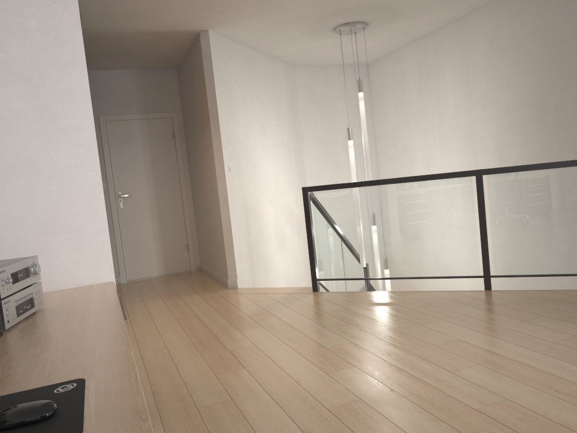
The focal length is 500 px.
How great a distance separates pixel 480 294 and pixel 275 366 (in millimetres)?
1984

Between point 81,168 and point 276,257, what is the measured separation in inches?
172

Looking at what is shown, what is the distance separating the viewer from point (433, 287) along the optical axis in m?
6.81

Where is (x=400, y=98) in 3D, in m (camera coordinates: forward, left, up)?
(6.94, -1.56, 1.64)

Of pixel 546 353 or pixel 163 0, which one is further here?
pixel 163 0

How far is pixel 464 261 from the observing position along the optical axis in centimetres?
421

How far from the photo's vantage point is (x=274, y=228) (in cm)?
623

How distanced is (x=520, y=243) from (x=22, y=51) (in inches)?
145

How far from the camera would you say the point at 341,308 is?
4078mm

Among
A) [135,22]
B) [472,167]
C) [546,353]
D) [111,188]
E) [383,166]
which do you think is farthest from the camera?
[383,166]

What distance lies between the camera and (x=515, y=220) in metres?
4.02

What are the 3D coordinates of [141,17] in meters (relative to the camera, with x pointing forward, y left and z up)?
(4.56, 1.34, 1.82)

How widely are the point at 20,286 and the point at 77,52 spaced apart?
97 centimetres

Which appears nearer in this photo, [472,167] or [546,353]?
[546,353]

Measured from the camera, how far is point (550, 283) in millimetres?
5013

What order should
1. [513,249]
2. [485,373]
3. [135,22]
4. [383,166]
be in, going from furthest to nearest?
[383,166] > [135,22] > [513,249] > [485,373]

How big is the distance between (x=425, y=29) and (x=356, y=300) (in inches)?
142

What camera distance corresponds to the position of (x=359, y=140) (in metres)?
7.60

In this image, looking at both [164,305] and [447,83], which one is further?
[447,83]

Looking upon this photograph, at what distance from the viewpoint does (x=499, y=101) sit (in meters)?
5.32

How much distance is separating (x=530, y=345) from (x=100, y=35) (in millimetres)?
4616

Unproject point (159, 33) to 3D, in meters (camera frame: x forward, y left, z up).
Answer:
(5.08, 1.31, 1.86)

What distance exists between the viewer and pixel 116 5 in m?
4.23
